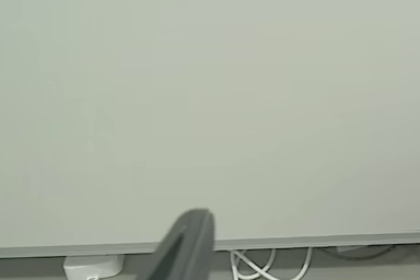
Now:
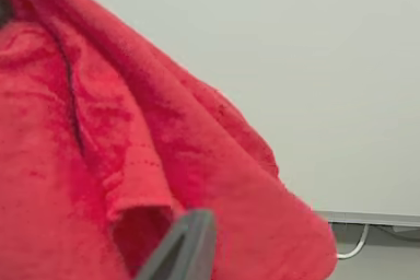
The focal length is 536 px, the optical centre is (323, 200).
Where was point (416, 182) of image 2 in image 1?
[351, 200]
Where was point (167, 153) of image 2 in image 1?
moved
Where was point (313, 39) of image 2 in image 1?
[232, 66]
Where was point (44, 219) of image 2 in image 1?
moved
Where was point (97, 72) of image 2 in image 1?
moved
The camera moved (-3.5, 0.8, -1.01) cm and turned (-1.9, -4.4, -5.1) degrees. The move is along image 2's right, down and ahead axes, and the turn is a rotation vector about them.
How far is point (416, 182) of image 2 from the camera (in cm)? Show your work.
Same point in image 1: (351, 200)
Lens distortion: small
Without the rotation = (351, 200) rotated by (1.9, 4.4, 5.1) degrees = (393, 187)
Parallax in x = 393 − 416 = -23 px
Pixels from centre = 393 − 323 = 70 px
Depth = (focal length × move right − pixels from centre × move ahead) ÷ parallax = (536 × (-3.5) − 70 × (-1.01)) ÷ (-23) = (-1876 − (-70.7)) ÷ (-23) = -1805.3 ÷ (-23) = 78.5 cm
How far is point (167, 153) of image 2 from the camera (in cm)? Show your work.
Same point in image 1: it moved, so can't triangulate
Estimated depth ≈ 14.9 cm
